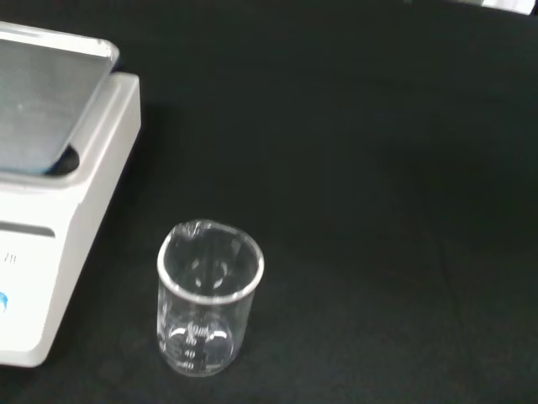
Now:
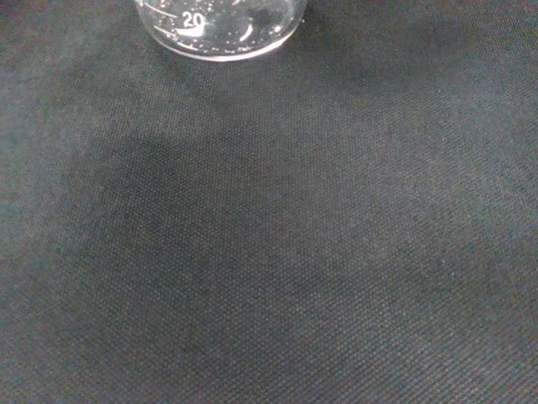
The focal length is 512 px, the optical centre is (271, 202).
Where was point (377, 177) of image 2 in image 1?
out of view
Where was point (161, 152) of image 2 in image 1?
out of view
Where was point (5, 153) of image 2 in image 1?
out of view
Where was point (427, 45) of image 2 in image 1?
[294, 372]
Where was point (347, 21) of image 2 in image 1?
[258, 352]
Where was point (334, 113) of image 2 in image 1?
out of view
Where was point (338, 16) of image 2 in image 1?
[254, 348]
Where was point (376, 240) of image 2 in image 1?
out of view
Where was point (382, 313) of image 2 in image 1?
out of view
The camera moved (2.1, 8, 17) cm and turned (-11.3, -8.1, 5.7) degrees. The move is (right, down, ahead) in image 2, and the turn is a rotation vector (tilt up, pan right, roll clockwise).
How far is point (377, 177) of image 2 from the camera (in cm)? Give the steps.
In image 1: out of view, so can't triangulate
Depth by eye ≈ 11.8 cm
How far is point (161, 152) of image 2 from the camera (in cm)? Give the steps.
In image 1: out of view, so can't triangulate
Depth by eye ≈ 12.3 cm
